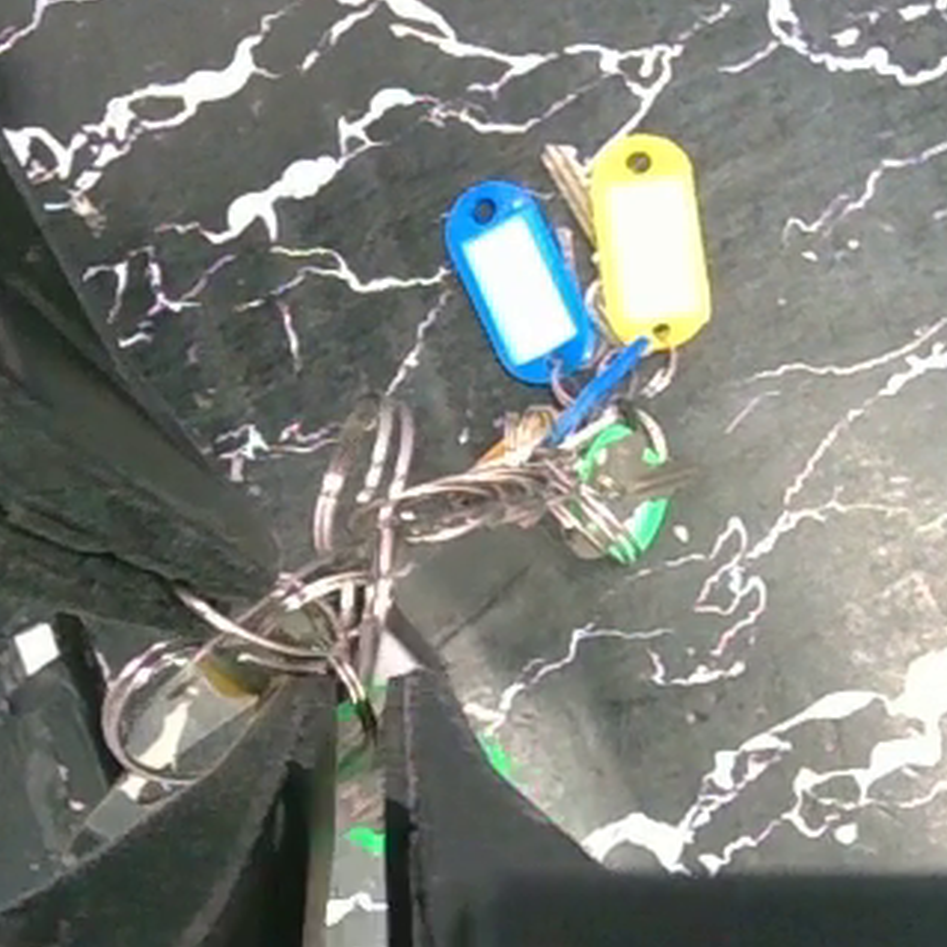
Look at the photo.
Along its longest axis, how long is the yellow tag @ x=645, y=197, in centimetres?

4.7 centimetres

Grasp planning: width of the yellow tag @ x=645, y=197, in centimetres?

2.2 centimetres

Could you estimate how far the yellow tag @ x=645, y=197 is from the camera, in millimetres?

273 millimetres

